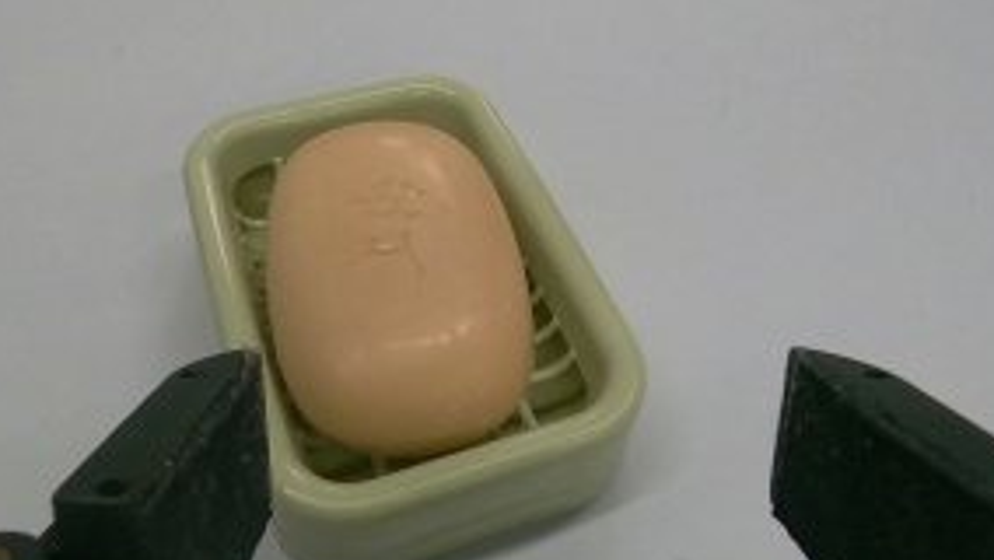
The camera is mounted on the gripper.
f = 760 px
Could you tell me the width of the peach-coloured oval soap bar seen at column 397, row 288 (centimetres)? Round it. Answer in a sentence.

Side to side, the width of the peach-coloured oval soap bar seen at column 397, row 288 is about 6 centimetres.

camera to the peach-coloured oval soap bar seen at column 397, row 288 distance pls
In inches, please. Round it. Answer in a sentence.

Relative to the camera, the peach-coloured oval soap bar seen at column 397, row 288 sits at a depth of 6 inches.

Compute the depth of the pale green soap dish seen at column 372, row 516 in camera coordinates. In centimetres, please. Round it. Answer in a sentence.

Looking through the camera, the pale green soap dish seen at column 372, row 516 is about 14 centimetres away.

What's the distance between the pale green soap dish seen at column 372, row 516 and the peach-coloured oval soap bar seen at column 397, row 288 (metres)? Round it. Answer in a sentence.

The segment joining the pale green soap dish seen at column 372, row 516 and the peach-coloured oval soap bar seen at column 397, row 288 has a length of 0.05 metres.

